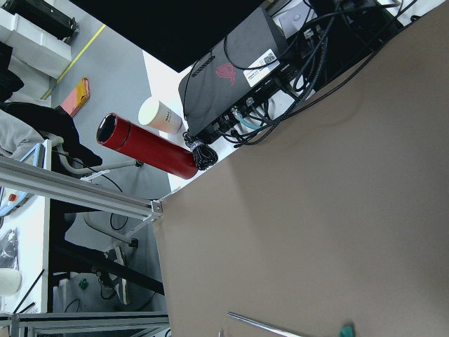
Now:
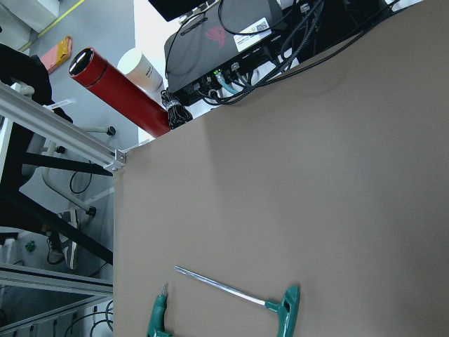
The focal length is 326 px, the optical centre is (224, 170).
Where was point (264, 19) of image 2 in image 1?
[270, 50]
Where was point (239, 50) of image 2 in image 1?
[251, 85]
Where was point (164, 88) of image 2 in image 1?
[185, 129]
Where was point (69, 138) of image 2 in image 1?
[108, 203]
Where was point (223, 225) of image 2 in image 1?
[266, 267]
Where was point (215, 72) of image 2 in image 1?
[232, 110]
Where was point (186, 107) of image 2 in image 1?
[209, 145]
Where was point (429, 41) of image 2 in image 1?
[442, 55]
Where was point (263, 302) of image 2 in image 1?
out of view
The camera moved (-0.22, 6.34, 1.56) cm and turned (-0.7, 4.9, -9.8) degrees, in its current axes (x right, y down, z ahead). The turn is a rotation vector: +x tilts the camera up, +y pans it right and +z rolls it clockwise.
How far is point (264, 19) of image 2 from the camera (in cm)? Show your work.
Match in image 1: (270, 50)
Lens distortion: small
With the camera's turn undone = (270, 50) rotated by (0.7, -4.9, 9.8) degrees = (262, 54)
Shift in y = 54 − 19 = 35 px
Pixels from centre = 54 − 170 = -116 px
Depth = (focal length × move down − pixels from centre × move ahead) ÷ shift = (326 × 6.34 − (-116) × 1.56) ÷ 35 = (2066.84 − (-180.96)) ÷ 35 = 2247.8 ÷ 35 = 64.2 cm
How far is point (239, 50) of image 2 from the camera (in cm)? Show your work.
Match in image 1: (251, 85)
Lens distortion: small
With the camera's turn undone = (251, 85) rotated by (0.7, -4.9, 9.8) degrees = (238, 85)
Shift in y = 85 − 50 = 35 px
Pixels from centre = 85 − 170 = -85 px
Depth = (focal length × move down − pixels from centre × move ahead) ÷ shift = (326 × 6.34 − (-85) × 1.56) ÷ 35 = (2066.84 − (-132.6)) ÷ 35 = 2199.44 ÷ 35 = 62.8 cm
